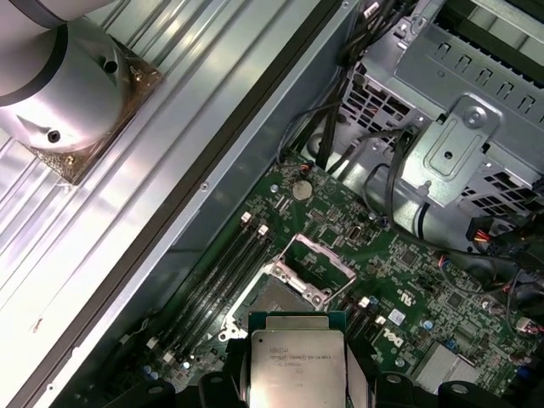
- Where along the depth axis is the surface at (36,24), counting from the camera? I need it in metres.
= 0.235
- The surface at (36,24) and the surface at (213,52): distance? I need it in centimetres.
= 18.3
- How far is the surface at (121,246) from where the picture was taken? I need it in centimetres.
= 35.9
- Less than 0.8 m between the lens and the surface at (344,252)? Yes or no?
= Yes
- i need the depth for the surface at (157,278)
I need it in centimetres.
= 26.4
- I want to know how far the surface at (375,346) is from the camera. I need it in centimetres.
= 31.9
